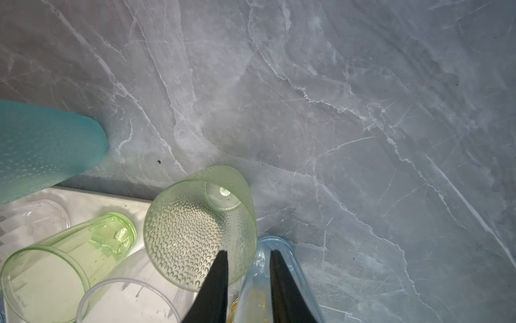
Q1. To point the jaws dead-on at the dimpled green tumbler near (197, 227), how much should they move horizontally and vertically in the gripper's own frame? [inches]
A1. To line the gripper up with the dimpled green tumbler near (197, 227) in its own frame, it should move 2.1 inches to the left and 2.1 inches down.

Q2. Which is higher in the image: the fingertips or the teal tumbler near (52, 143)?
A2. The teal tumbler near (52, 143) is higher in the image.

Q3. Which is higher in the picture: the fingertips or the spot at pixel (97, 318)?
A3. In the picture, the fingertips appear higher than the spot at pixel (97, 318).

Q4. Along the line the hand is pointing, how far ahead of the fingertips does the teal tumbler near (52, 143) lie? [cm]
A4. Roughly 8.0 centimeters ahead of the tips.

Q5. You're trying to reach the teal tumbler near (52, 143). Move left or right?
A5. From what I can see, left.

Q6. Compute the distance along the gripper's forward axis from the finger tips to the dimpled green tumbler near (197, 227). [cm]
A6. The dimpled green tumbler near (197, 227) is 7.1 centimeters ahead.

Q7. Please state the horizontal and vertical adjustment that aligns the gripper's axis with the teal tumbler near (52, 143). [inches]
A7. The alignment correction needed for the teal tumbler near (52, 143) in gripper coordinates is 6.5 inches to the left and 1.1 inches up.

